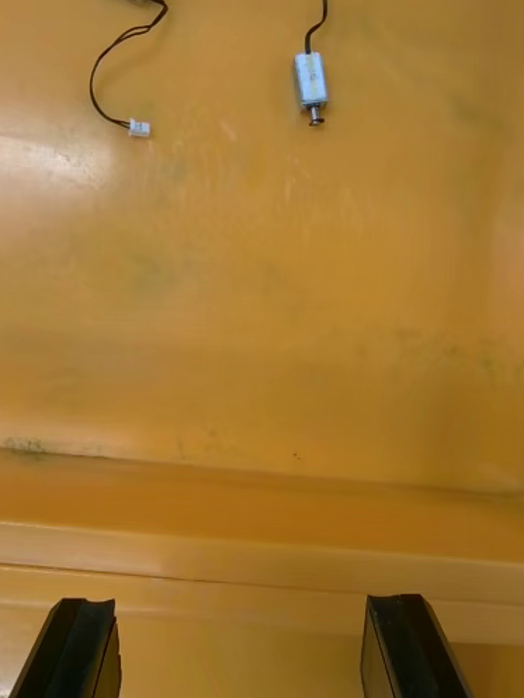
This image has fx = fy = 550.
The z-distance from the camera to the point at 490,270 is 0.248m.
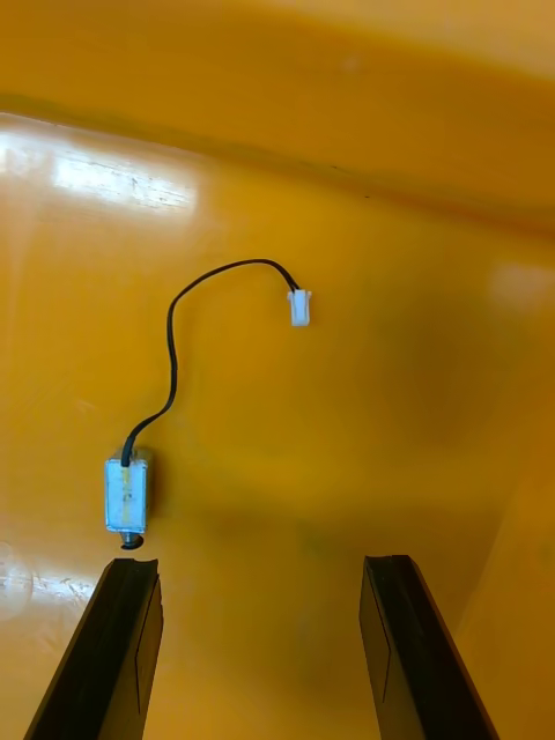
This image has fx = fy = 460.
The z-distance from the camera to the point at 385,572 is 0.099m.
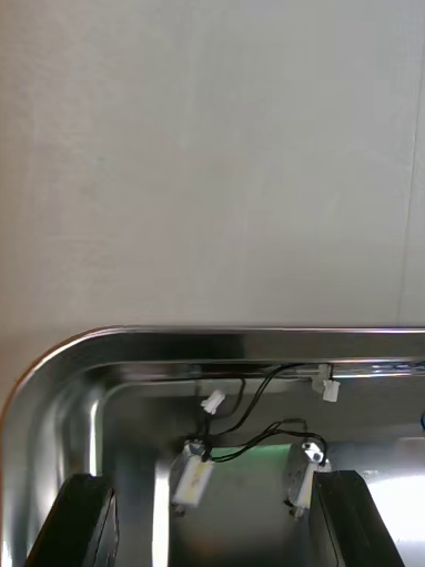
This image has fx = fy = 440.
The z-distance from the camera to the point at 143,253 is 0.169m.
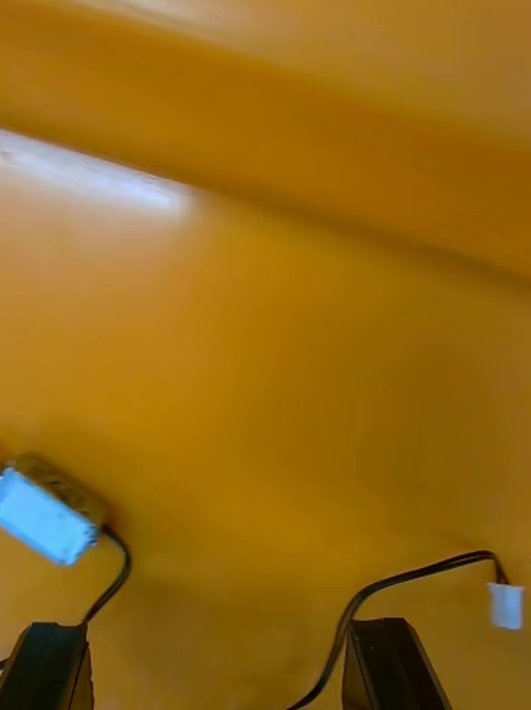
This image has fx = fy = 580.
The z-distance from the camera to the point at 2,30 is 0.099m.
